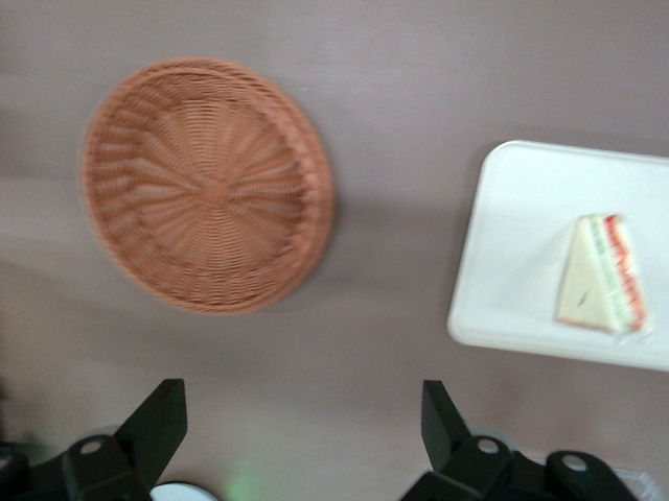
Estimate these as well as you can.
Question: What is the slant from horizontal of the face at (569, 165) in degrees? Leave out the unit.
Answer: 1

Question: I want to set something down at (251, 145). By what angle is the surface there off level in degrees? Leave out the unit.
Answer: 2

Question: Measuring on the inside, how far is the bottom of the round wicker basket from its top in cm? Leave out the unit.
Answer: 4.4

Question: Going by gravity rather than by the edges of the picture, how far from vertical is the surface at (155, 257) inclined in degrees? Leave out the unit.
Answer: 42

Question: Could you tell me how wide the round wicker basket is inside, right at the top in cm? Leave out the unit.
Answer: 27.6

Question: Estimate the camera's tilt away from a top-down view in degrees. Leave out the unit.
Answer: 18

